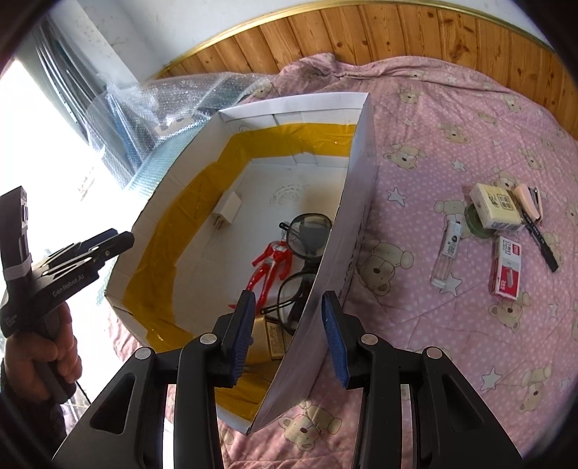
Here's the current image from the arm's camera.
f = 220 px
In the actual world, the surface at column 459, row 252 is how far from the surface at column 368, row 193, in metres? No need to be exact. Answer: 0.13 metres.
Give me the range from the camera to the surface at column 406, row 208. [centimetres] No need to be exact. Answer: 24 centimetres.
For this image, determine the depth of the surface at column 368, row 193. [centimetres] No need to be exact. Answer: 23 centimetres.
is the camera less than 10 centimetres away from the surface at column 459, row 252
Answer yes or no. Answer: No.
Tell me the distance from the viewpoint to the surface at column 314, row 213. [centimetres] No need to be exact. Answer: 29 centimetres.
